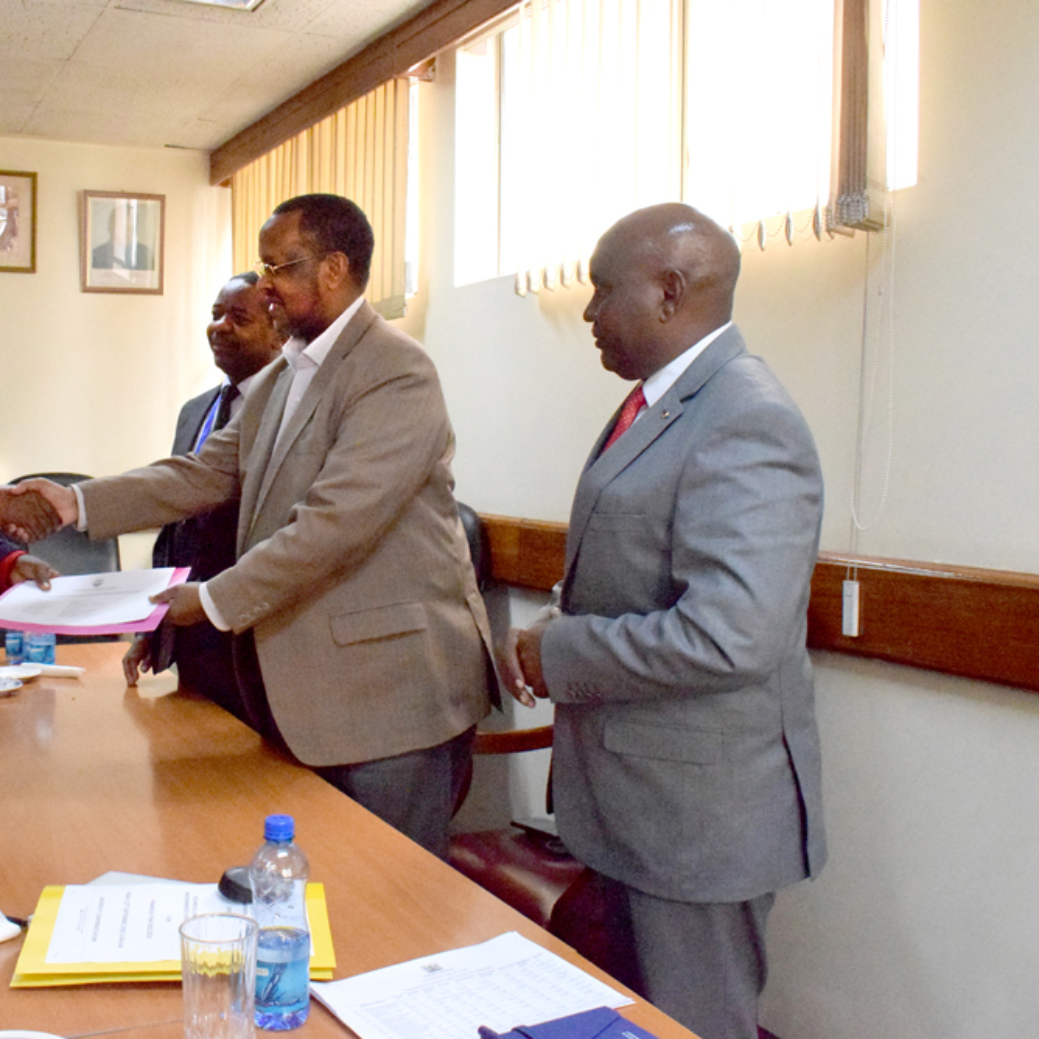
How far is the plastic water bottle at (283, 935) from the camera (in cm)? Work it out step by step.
Edge pixels: (277, 814), (281, 1029)
Real span ~ 21.8 cm
Span in the image = sqrt((281 - 277)**2 + (1029 - 814)**2) = 215 px
Focal length ~ 1160 px
Distance = focal length * real span / span in the image = 1160 * 21.8 / 215 = 117.6 cm
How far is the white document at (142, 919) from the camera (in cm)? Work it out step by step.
Edge pixels: (59, 910), (241, 907)
Real span ~ 21.5 cm
Span in the image = sqrt((241 - 59)**2 + (910 - 907)**2) = 182 px
Distance = focal length * real span / span in the image = 1160 * 21.5 / 182 = 137.0 cm
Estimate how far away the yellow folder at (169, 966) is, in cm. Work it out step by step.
Edge pixels: (25, 937), (330, 929)
Real span ~ 32.9 cm
Span in the image = sqrt((330 - 25)**2 + (937 - 929)**2) = 305 px
Distance = focal length * real span / span in the image = 1160 * 32.9 / 305 = 125.1 cm
